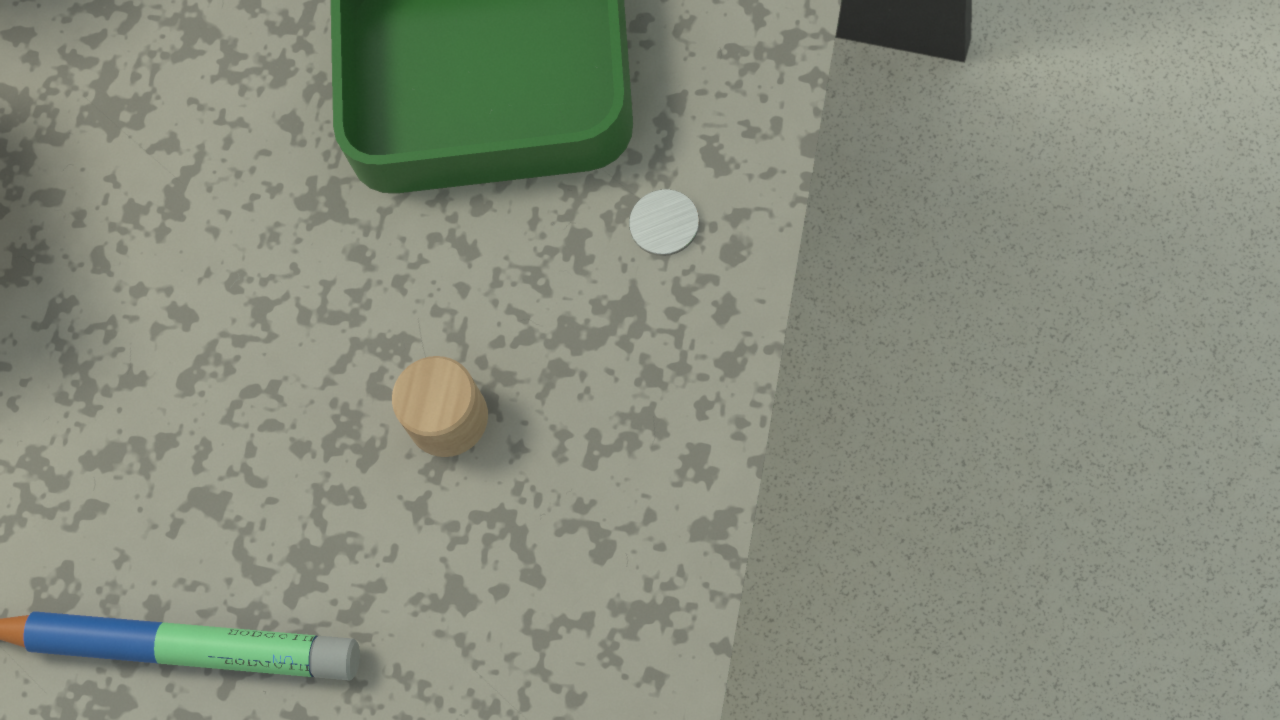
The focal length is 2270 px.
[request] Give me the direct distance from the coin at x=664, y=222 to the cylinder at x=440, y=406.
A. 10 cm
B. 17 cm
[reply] A
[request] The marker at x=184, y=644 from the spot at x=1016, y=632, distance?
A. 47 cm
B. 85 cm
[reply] B
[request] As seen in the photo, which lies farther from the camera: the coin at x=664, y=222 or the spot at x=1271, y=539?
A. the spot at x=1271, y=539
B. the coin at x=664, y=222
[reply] A
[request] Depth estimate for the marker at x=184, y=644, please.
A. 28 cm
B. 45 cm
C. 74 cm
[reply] C
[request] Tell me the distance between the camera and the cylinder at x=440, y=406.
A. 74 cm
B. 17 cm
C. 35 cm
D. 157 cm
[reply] A
